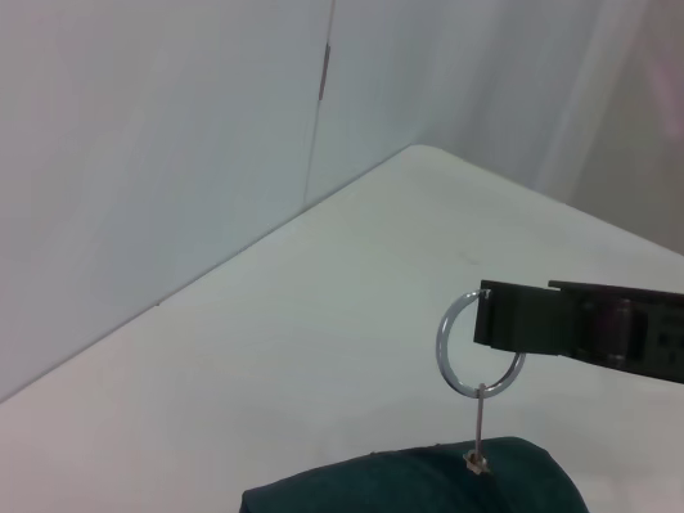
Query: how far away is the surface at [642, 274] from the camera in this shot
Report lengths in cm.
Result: Roughly 69.8cm from the viewpoint.
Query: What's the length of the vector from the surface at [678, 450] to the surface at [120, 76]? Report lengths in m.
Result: Estimated: 0.427m.
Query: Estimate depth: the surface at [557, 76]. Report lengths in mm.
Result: It's 1107mm away.
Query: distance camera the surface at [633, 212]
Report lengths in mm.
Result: 1455mm, roughly.
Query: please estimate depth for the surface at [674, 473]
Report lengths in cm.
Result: Around 51.4cm.
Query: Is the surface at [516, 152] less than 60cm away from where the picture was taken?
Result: no
